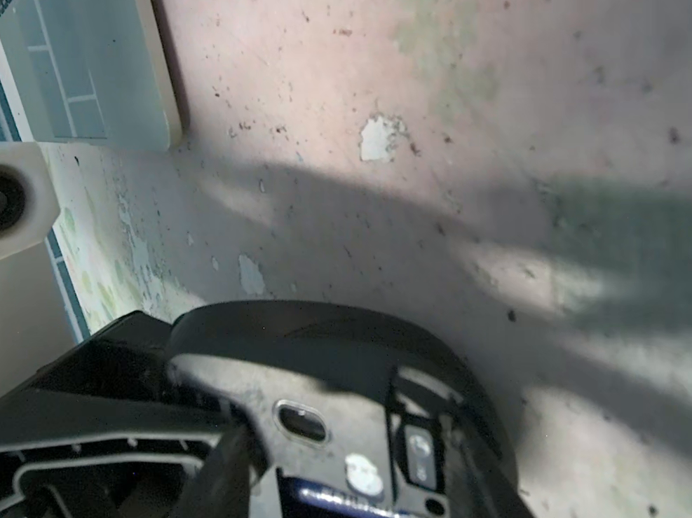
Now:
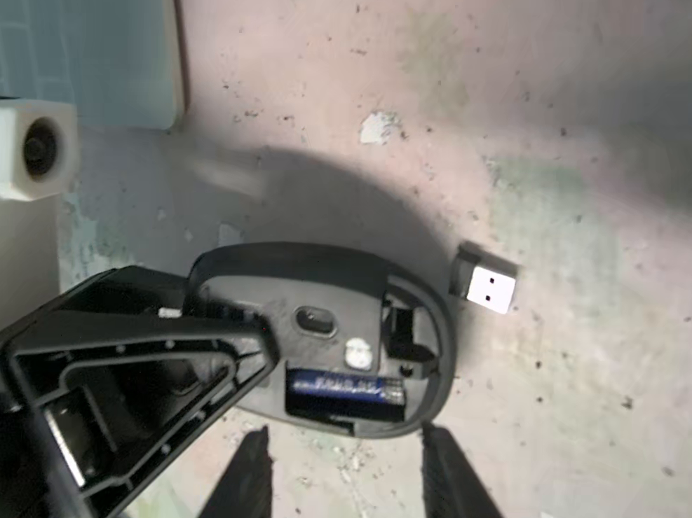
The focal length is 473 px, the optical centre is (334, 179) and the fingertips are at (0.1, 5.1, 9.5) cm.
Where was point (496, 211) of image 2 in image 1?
[561, 267]
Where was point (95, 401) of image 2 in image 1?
[65, 503]
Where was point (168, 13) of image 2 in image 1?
[145, 13]
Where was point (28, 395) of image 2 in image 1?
out of view
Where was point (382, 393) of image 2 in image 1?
out of view
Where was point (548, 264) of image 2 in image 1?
[660, 360]
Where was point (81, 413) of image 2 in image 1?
[54, 515]
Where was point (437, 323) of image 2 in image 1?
[473, 436]
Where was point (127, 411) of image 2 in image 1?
[114, 505]
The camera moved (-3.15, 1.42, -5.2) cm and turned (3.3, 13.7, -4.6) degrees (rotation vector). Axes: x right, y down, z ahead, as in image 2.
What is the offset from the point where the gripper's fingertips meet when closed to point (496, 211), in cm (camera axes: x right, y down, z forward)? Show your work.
Match in image 1: (561, 267)
Lens distortion: small
Without the rotation = (561, 267) rotated by (-3.3, -13.7, 4.6) degrees = (428, 300)
Disparity in y = 300 - 211 = 89 px
Pixels from centre = 300 - 179 = 121 px
Depth = (focal length * move down - pixels from centre * move ahead) / disparity = (473 * 1.42 - 121 * (-5.2)) / 89 = (671.66 - (-629.2)) / 89 = 1300.86 / 89 = 14.6 cm
Right of the camera = (x - centre x) * depth / focal length = (496 - 334) * 14.6 / 473 = 5.0 cm
Down from the camera = (y - centre y) * depth / focal length = (211 - 179) * 14.6 / 473 = 1.0 cm
Offset = (right, down, depth) - fingertips = (5.0, 1.0, 14.6) - (0.1, 5.1, 9.5) = (4.9, -4.1, 5.1) cm
Between the fingers? no
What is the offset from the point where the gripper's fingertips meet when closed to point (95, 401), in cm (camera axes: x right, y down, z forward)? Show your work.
Match in image 1: (65, 503)
Lens distortion: small
Without the rotation = (65, 503) rotated by (-3.3, -13.7, 4.6) degrees = (-168, 586)
Disparity in x = -168 - 95 = -263 px
Pixels from centre = -168 - 334 = -502 px
Depth = (focal length * move right - pixels from centre * move ahead) / disparity = (473 * (-3.15) - (-502) * (-5.2)) / (-263) = (-1489.95 - 2610.4) / (-263) = -4100.35 / (-263) = 15.6 cm
Right of the camera ~ -7.9 cm
Down from the camera ~ 6.8 cm
Offset = (right, down, depth) - fingertips = (-7.9, 6.8, 15.6) - (0.1, 5.1, 9.5) = (-8.0, 1.7, 6.1) cm
Between the fingers? no
